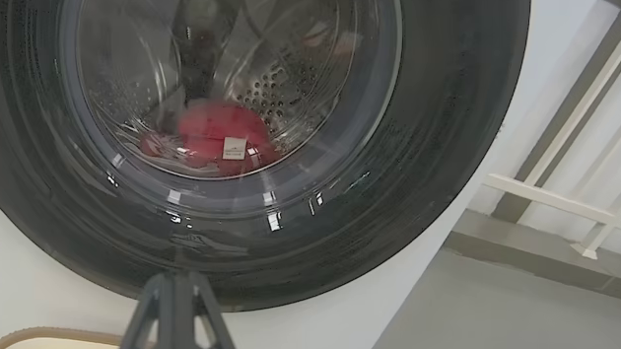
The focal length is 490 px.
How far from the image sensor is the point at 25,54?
0.335 meters

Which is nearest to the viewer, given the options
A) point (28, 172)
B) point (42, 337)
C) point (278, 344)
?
point (28, 172)

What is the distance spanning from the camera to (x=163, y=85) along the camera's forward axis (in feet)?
1.509

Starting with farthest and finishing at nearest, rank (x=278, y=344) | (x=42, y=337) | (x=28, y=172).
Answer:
(x=278, y=344), (x=42, y=337), (x=28, y=172)

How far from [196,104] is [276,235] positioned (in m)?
0.159

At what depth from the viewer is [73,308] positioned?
45.9 centimetres

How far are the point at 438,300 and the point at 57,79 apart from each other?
0.992m

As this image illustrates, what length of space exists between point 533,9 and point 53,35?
15.50 inches

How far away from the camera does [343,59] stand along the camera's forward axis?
0.462 m

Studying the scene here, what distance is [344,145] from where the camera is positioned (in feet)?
1.573

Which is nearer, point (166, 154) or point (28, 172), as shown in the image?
point (28, 172)

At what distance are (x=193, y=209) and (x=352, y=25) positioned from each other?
219mm

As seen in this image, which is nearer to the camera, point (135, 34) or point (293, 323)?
point (135, 34)

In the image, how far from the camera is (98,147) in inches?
16.08

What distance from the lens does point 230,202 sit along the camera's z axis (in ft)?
1.574

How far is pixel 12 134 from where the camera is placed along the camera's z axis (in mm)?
343

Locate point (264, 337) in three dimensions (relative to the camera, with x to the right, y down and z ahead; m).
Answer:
(-0.051, 0.187, 0.546)

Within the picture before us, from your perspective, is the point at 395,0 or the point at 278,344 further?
the point at 278,344

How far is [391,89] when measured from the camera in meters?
0.444

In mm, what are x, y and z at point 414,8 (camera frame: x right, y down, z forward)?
(77, -127, 405)

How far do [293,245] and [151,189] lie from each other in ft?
0.478

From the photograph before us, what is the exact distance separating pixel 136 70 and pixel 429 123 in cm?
26.2

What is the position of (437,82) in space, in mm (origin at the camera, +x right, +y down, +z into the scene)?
(97, -72, 421)
